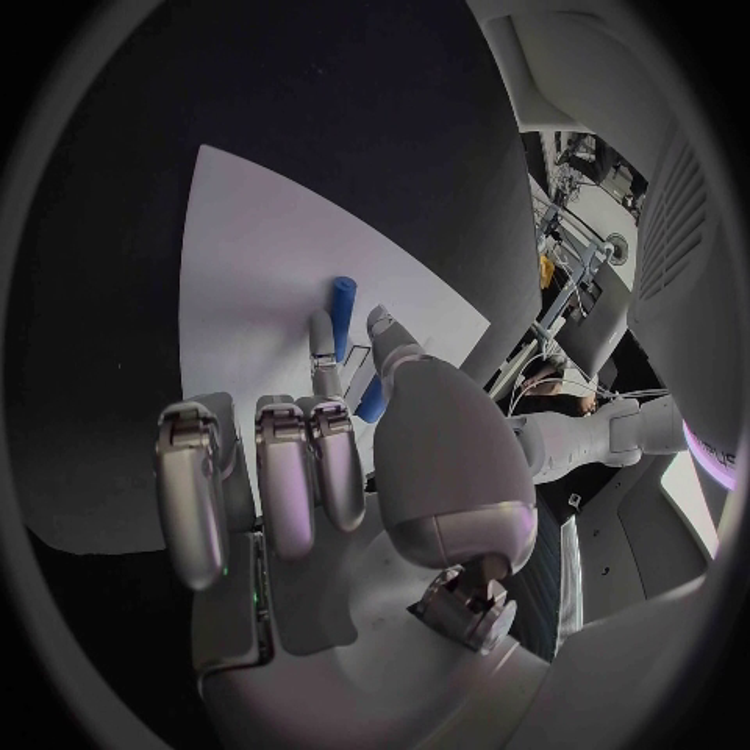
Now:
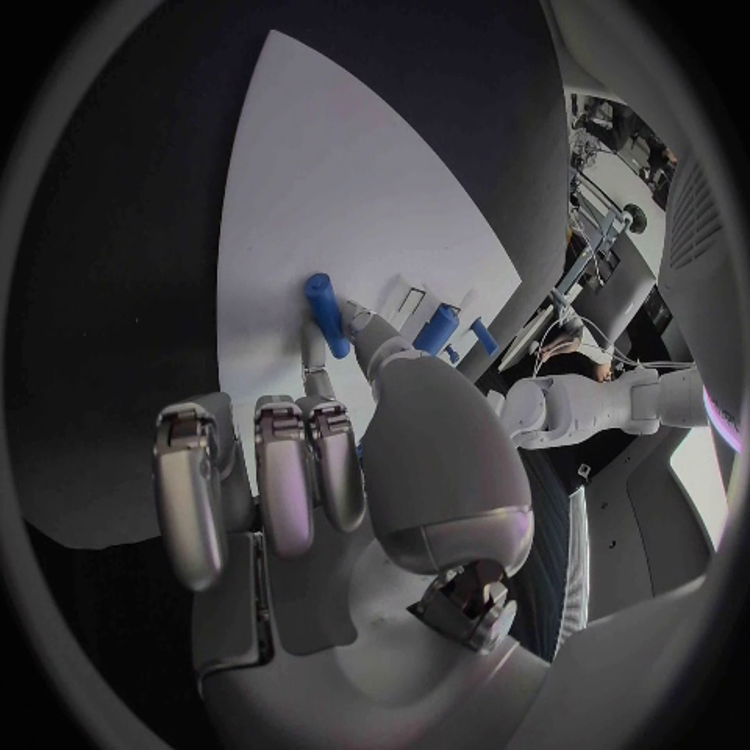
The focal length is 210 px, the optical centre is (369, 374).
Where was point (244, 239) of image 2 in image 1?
[200, 317]
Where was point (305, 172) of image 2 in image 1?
[243, 262]
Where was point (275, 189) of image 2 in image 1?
[220, 278]
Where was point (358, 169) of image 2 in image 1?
[290, 253]
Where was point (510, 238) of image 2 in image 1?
[469, 286]
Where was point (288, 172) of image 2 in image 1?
[229, 264]
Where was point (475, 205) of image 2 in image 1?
[421, 263]
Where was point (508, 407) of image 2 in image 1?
hidden
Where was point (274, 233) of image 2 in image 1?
[223, 311]
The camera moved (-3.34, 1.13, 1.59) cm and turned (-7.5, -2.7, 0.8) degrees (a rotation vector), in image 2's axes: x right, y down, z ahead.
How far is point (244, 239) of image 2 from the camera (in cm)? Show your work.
Same point in image 1: (200, 317)
Lens distortion: too large to triangulate
Depth by eye: about 7.3 cm
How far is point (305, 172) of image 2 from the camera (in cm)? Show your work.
Same point in image 1: (243, 262)
Lens distortion: too large to triangulate
Depth by eye: about 6.9 cm
